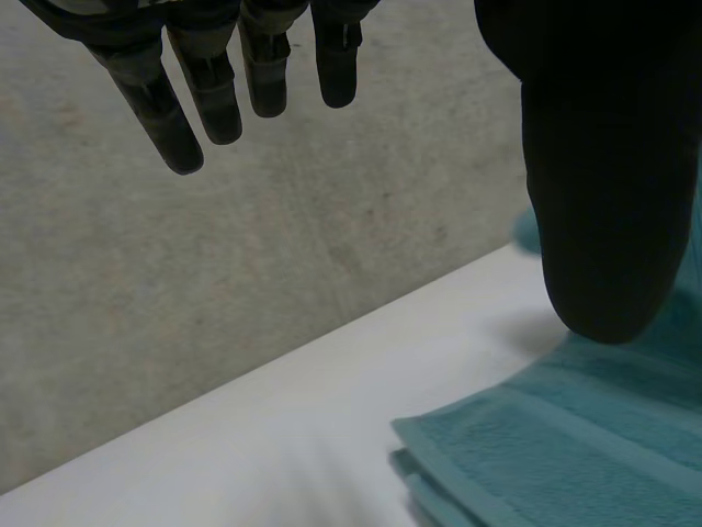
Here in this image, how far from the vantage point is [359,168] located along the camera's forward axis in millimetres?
689

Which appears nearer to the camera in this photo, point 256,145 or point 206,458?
point 206,458

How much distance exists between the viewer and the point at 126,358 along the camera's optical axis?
584mm

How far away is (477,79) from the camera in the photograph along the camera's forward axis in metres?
0.758

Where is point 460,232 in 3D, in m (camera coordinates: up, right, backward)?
(0.062, 0.192, -0.767)

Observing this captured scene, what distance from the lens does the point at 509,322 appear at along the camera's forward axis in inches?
20.25

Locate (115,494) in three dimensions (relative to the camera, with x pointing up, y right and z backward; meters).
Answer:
(-0.238, -0.247, -0.446)

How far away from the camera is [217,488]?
400 millimetres

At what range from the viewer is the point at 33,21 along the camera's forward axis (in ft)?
1.707

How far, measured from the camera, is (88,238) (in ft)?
1.829

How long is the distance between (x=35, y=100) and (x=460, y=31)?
64.7 centimetres

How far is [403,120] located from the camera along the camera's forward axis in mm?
711

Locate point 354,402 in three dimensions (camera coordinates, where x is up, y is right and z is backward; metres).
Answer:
(-0.145, 0.003, -0.463)

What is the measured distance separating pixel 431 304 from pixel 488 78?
42.9cm

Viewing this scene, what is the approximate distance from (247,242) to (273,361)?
0.604 feet

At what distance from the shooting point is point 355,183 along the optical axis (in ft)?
2.260

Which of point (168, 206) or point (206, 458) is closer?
point (206, 458)

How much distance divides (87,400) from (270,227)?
1.112 ft

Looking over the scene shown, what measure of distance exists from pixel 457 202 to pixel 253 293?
1.265 feet

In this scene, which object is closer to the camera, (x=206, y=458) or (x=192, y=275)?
(x=206, y=458)

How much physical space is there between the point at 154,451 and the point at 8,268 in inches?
11.41
